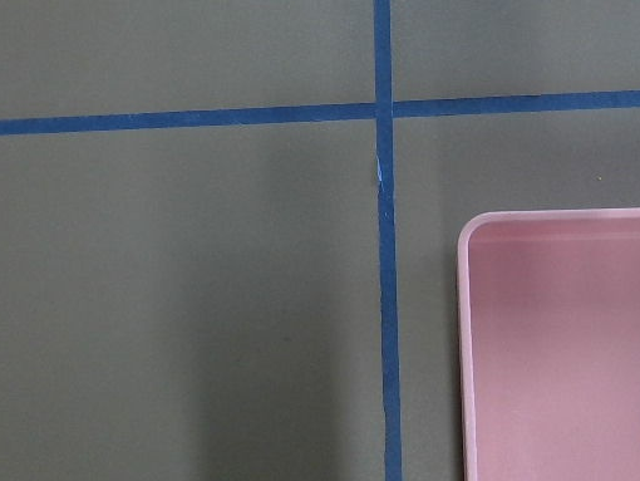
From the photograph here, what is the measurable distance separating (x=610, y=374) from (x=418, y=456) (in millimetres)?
122

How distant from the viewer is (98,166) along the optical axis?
14.90 inches

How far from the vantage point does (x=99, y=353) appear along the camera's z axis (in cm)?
37.7

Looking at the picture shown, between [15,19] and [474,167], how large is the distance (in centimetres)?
31.4

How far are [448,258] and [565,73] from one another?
0.132m

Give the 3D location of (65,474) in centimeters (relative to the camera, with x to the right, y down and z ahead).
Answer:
(-15.9, 14.6, 37.8)

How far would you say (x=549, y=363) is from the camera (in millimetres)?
337

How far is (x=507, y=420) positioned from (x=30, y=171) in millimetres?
336

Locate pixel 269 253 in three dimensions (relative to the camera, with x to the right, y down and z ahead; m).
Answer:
(-0.031, 0.008, 0.363)

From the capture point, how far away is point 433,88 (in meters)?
0.350

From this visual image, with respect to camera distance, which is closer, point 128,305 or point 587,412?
point 587,412

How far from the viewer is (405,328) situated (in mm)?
351

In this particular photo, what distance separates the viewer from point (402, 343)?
0.351 meters

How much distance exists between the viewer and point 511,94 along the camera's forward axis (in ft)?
1.128

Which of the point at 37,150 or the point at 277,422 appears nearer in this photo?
the point at 277,422

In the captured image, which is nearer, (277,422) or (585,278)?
(585,278)

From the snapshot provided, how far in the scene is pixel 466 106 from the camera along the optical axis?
347 mm

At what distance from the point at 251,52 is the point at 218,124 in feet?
0.166

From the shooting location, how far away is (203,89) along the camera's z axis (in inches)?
14.56

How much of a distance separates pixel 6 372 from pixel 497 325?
1.017 feet

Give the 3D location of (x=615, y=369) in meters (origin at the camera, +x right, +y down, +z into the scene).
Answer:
(0.172, 0.075, 0.331)
